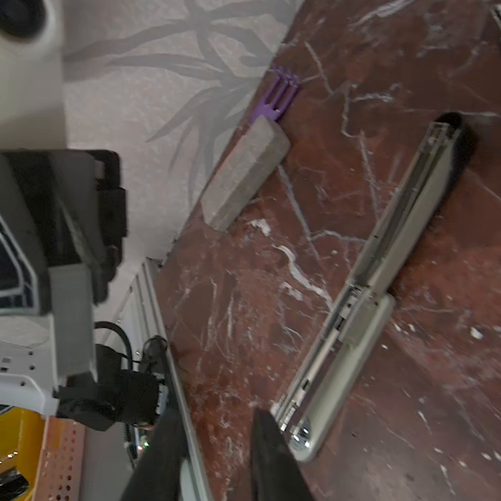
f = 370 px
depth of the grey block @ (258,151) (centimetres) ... 48.7
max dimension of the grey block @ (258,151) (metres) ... 0.166
